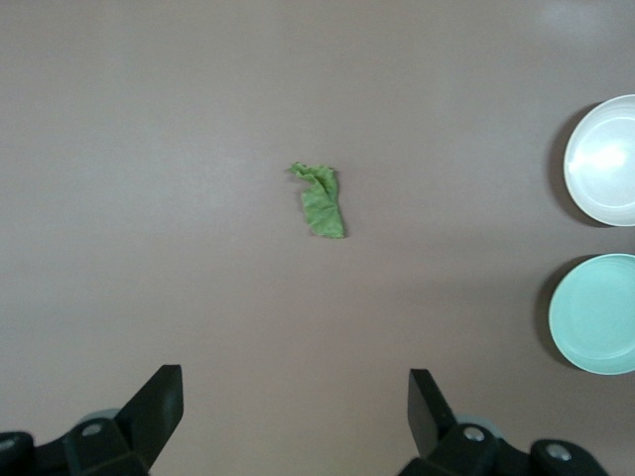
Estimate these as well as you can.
table (x, y): x=295, y=407
tape measure pixel: not in frame
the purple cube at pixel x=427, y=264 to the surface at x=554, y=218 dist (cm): not found
point-to-point distance the surface at x=264, y=182–the surface at x=452, y=19 (cm): 38.8
